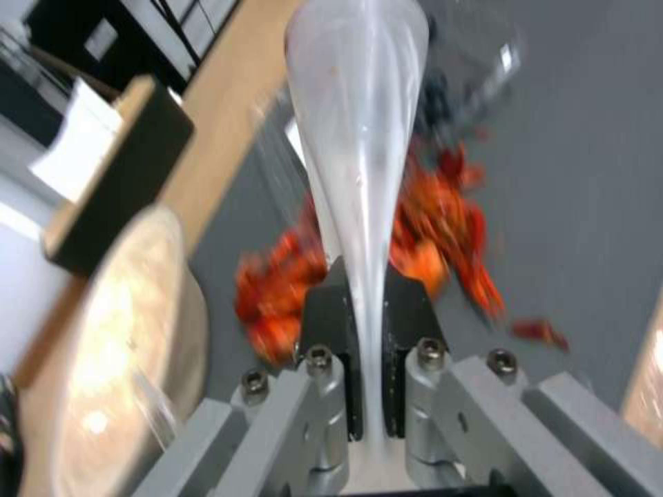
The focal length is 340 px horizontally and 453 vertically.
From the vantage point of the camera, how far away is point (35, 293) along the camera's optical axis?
0.517m

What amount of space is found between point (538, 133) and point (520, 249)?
70 millimetres

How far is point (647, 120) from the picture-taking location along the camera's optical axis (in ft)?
0.679

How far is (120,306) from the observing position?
35.7cm

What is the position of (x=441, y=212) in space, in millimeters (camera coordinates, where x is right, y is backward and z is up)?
(78, -236, 21)

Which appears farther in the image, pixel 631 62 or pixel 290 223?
pixel 290 223

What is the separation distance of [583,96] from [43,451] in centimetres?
67.3

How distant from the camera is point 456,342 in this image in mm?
221

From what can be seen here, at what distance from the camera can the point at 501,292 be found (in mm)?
219

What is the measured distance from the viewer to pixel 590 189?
0.211m

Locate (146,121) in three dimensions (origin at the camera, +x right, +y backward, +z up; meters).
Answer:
(-0.271, -0.490, 0.144)

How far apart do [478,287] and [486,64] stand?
0.154 m

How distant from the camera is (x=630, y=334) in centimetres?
17.7

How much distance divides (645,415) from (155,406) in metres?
0.307

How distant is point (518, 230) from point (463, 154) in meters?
0.063

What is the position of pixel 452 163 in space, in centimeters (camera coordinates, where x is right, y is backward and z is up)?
(9.5, -26.1, 5.1)

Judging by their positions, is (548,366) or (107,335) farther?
(107,335)

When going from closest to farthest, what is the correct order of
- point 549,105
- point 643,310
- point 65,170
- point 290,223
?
point 643,310, point 549,105, point 290,223, point 65,170

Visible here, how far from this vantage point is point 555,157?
0.751ft

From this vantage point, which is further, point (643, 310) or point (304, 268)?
point (304, 268)

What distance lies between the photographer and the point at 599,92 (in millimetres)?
228

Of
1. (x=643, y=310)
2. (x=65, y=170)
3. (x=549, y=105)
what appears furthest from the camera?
(x=65, y=170)

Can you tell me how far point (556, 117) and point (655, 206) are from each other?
74mm
